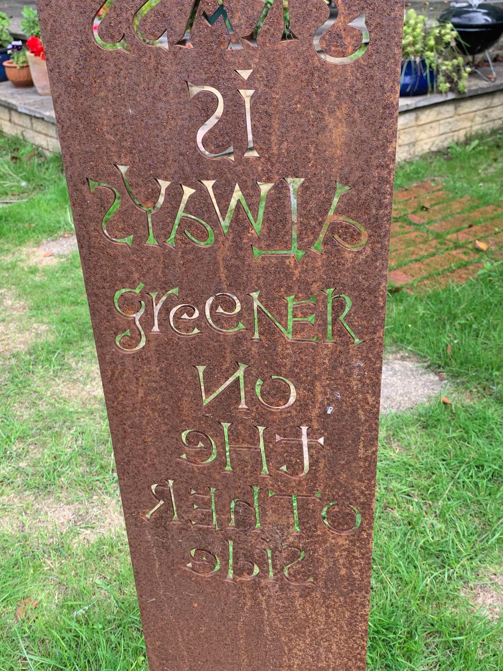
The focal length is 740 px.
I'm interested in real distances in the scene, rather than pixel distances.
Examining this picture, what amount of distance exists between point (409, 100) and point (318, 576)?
14.7 feet

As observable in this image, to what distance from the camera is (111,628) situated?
2.07 meters

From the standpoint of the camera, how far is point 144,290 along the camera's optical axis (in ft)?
3.68

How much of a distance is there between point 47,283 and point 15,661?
2292mm

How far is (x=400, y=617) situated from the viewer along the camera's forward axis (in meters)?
2.06

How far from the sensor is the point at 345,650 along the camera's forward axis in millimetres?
1367

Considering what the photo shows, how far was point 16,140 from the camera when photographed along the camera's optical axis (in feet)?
19.4

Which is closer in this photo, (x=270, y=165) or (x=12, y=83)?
(x=270, y=165)

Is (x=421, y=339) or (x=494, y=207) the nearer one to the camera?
(x=421, y=339)

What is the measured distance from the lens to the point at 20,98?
19.0 feet

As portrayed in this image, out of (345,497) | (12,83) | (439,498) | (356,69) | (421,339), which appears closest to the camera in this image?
(356,69)

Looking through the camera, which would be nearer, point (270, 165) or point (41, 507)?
point (270, 165)

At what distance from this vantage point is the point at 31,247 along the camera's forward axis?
445cm

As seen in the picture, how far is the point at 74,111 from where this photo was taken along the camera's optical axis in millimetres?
1021

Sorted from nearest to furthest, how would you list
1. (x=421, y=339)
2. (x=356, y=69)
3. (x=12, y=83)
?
(x=356, y=69) → (x=421, y=339) → (x=12, y=83)

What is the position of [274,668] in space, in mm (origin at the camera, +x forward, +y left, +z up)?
(1403, -45, -642)

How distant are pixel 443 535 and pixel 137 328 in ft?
5.15

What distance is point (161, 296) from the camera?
1121 mm

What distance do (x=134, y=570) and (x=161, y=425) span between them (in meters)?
0.33

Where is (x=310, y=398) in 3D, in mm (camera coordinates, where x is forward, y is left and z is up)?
(1153, -92, -98)

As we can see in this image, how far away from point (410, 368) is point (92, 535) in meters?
1.51

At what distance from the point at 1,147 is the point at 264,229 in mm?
5426

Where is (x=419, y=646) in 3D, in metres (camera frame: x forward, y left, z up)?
(1.97, -0.46, -0.84)
